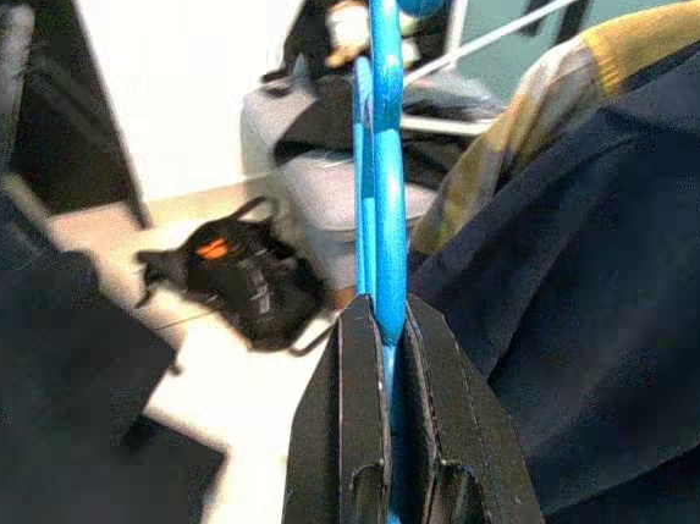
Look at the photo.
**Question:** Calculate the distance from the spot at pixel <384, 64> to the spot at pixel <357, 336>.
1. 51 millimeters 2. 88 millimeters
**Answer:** 1.

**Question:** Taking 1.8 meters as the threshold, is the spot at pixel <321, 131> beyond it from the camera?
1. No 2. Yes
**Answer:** 1.

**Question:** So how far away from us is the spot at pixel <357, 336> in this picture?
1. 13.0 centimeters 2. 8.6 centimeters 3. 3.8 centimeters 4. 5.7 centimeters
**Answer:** 2.

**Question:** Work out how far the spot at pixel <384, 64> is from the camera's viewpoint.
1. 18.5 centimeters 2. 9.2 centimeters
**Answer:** 2.

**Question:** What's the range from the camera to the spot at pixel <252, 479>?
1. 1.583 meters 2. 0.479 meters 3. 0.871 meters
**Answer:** 3.

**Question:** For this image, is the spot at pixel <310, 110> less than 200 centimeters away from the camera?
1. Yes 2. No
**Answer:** 1.

